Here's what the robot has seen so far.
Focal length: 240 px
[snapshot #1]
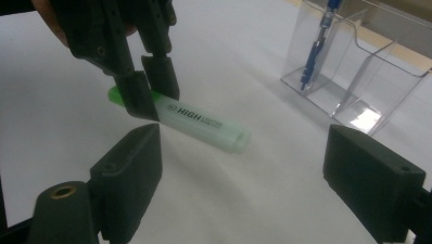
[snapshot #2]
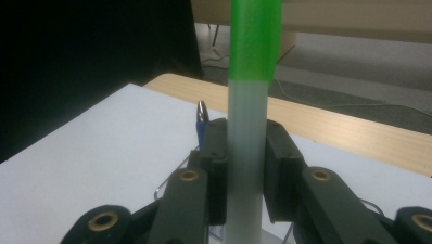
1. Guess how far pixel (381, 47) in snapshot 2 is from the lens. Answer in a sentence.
Looking through the camera, pixel (381, 47) in snapshot 2 is about 1889 millimetres away.
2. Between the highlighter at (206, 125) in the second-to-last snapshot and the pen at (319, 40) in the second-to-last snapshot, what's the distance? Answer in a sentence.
A straight line from the highlighter at (206, 125) in the second-to-last snapshot to the pen at (319, 40) in the second-to-last snapshot would be 154 millimetres long.
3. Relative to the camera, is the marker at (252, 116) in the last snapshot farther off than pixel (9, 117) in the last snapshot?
no
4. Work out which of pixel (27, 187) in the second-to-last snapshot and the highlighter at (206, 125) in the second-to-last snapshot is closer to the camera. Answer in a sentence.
Comparing how far pixel (27, 187) in the second-to-last snapshot and the highlighter at (206, 125) in the second-to-last snapshot are from the camera, the nearer is the highlighter at (206, 125) in the second-to-last snapshot.
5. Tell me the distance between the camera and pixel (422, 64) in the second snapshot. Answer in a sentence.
The range from the camera to pixel (422, 64) in the second snapshot is 1618 millimetres.
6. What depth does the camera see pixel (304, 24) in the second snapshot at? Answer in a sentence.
By my estimate, pixel (304, 24) in the second snapshot is 1459 millimetres from the camera.
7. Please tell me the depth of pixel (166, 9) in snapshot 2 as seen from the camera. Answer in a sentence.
Seen from the camera, pixel (166, 9) in snapshot 2 lies at a depth of 1078 millimetres.
